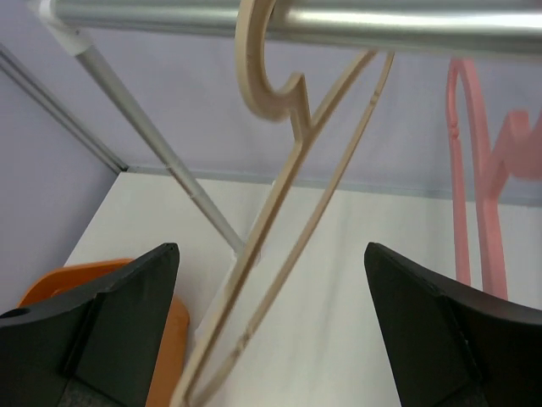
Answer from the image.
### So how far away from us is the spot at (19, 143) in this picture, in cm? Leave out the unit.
73.6

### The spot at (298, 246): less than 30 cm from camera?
No.

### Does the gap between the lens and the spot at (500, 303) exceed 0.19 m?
No.

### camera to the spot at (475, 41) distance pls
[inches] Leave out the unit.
4.7

